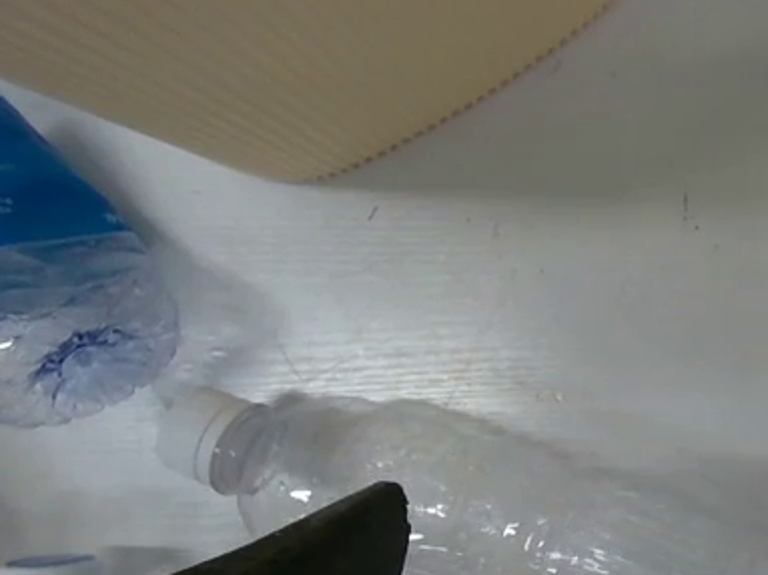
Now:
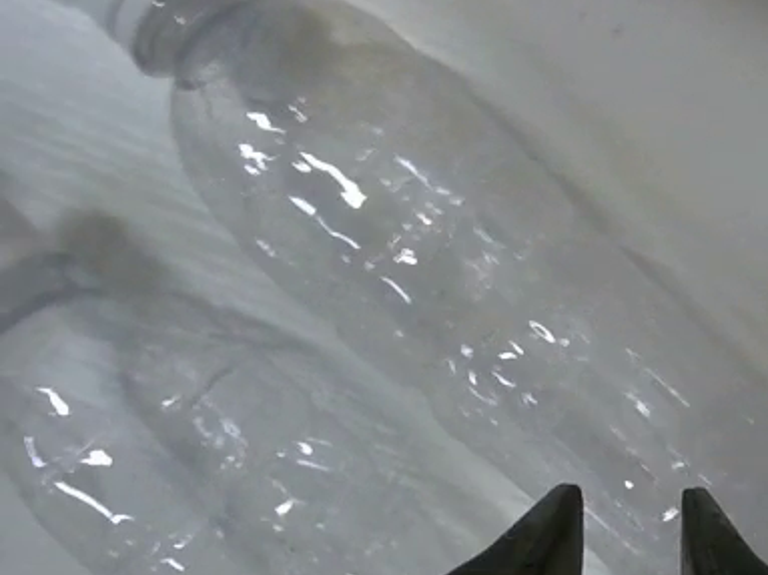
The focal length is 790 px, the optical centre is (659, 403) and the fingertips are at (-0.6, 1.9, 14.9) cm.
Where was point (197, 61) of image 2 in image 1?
[251, 473]
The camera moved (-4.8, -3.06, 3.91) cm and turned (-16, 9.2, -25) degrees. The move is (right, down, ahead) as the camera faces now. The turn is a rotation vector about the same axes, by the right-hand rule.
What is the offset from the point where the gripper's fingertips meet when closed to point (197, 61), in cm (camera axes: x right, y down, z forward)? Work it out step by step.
Same point in image 1: (251, 473)
Lens distortion: small
Without the rotation = (251, 473) rotated by (16, -9.2, 25) degrees = (113, 12)
Disparity in x = 113 - 197 = -84 px
Pixels from centre = 113 - 659 = -546 px
Depth = (focal length * move right - pixels from centre * move ahead) / disparity = (790 * (-4.8) - (-546) * 3.91) / (-84) = (-3792 - (-2134.86)) / (-84) = -1657.14 / (-84) = 19.7 cm
Right of the camera ≈ -11.7 cm
Down from the camera ≈ -8.7 cm
Offset = (right, down, depth) - fingertips = (-11.7, -8.7, 19.7) - (-0.6, 1.9, 14.9) = (-11.1, -10.6, 4.8) cm
Between the fingers? no
